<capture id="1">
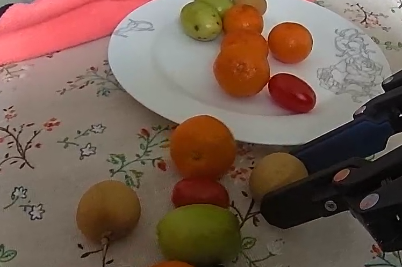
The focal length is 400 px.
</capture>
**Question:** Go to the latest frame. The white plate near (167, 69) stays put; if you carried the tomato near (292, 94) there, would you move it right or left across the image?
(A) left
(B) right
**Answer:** A

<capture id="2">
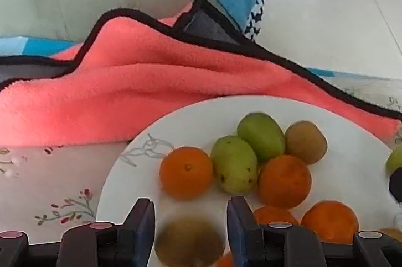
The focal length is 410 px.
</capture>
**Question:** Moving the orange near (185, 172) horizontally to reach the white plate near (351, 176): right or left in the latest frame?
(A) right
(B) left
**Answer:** A

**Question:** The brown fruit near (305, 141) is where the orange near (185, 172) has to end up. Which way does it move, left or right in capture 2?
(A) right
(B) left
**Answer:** A

